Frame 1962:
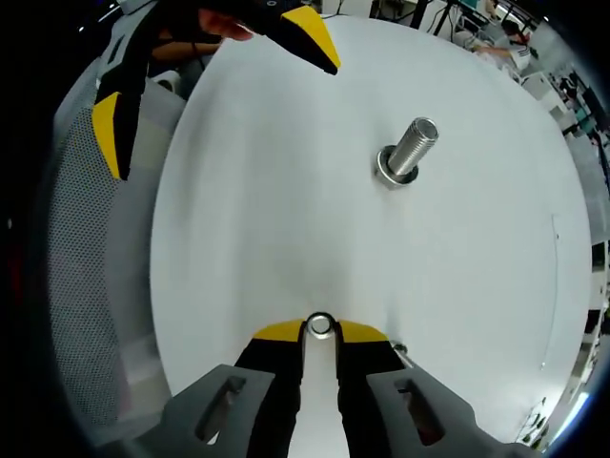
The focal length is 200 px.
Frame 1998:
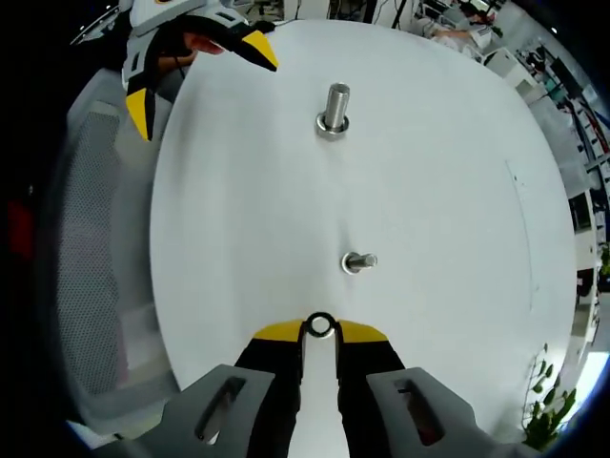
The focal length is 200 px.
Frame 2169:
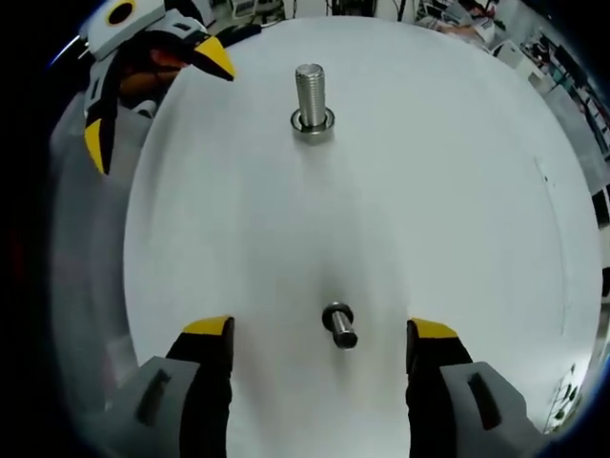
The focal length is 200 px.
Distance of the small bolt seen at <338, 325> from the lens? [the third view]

Around 80 mm.

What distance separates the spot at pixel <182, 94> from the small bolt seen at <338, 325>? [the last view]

Straight line: 349 mm.

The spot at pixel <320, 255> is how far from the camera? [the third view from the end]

Looks like 149 mm.

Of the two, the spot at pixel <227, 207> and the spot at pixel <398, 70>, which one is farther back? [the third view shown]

The spot at pixel <398, 70> is the farther one.

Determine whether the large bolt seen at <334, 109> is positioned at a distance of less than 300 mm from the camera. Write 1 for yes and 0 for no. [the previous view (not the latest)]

1

